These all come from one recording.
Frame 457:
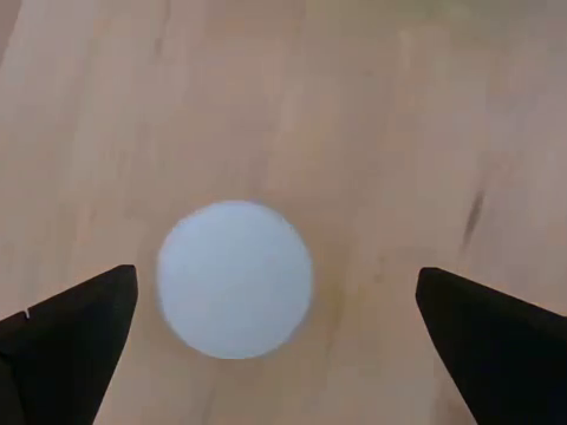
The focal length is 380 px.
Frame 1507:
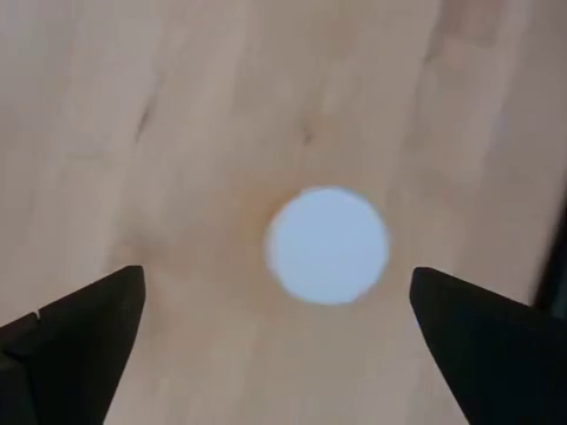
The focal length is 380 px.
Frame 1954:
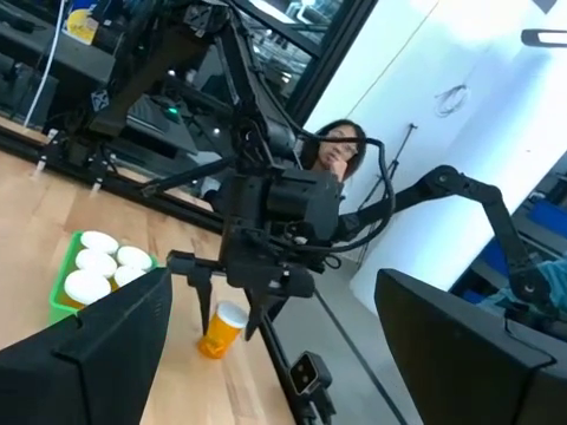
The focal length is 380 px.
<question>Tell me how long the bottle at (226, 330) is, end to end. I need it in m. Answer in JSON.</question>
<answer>{"estimate_m": 0.074}</answer>
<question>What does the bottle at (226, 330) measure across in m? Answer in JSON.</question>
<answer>{"estimate_m": 0.037}</answer>
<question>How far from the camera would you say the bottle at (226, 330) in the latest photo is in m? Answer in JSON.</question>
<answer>{"estimate_m": 0.481}</answer>
